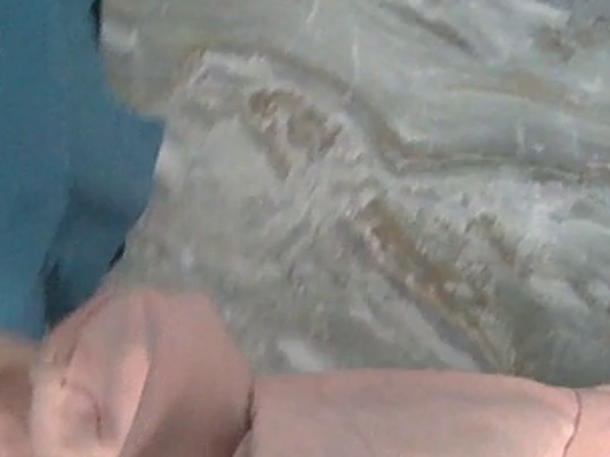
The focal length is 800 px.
The spot at (380, 191) is how far from the camera?
Options: 408 millimeters | 220 millimeters
Answer: 408 millimeters
How far apart, point to point, are the spot at (380, 191) and the spot at (493, 21)?
Options: 320 millimeters | 222 millimeters | 154 millimeters
Answer: 154 millimeters
Give the depth of the spot at (493, 21) relative to the camera.
Options: 226 millimeters | 497 millimeters
Answer: 497 millimeters
